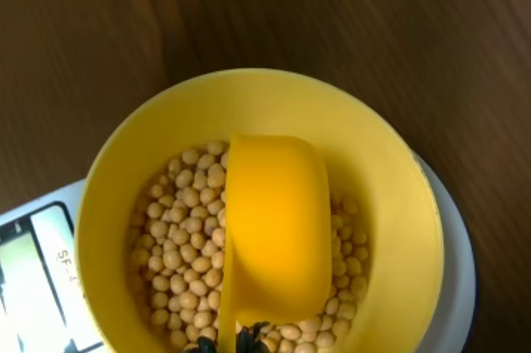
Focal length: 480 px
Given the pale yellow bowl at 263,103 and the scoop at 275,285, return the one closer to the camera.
scoop
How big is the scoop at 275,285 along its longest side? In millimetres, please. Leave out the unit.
59
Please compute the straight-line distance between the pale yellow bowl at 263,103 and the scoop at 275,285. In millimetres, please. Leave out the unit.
75
